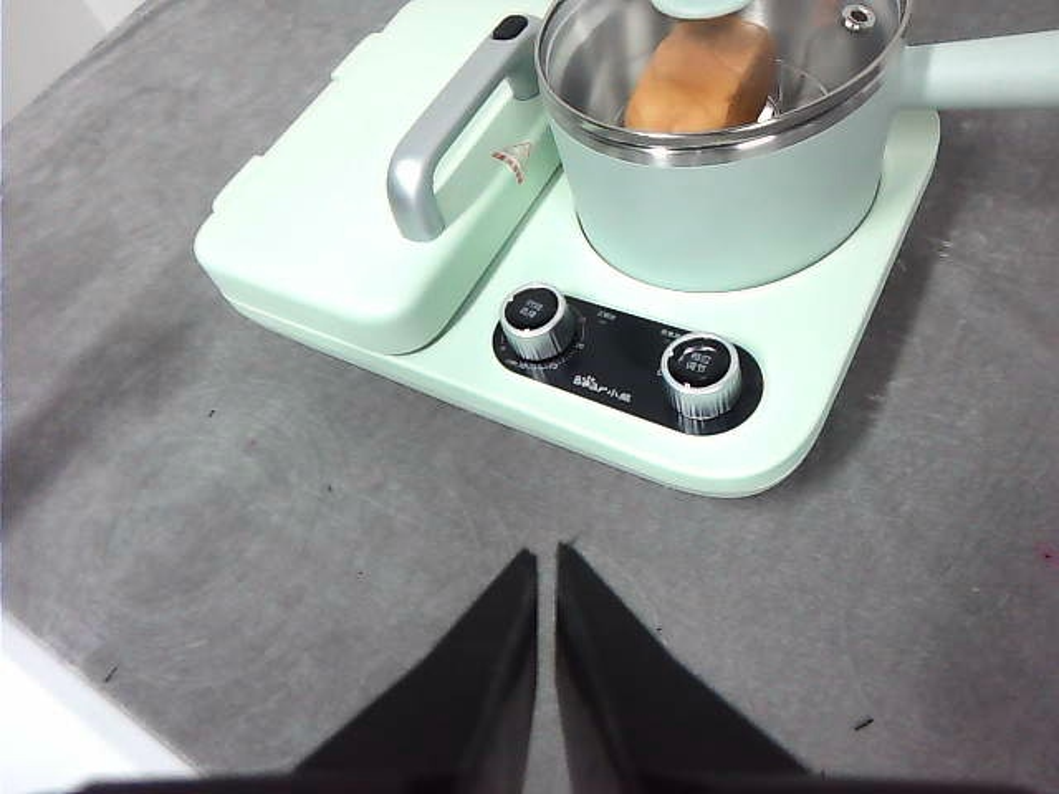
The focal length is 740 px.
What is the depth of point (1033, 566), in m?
0.31
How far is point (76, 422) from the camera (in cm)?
49.8
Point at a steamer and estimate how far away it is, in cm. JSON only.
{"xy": [727, 182], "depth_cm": 30.0}
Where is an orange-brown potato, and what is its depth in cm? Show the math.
Pixel: (700, 78)
Endpoints: (644, 73), (775, 73)
Apparent span = 775 - 644 = 131 px
Physical span: about 5.6 cm
Depth = focal length * physical span / apparent span = 740 * 5.6 / 131 = 31.6 cm
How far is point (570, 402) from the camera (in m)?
0.34
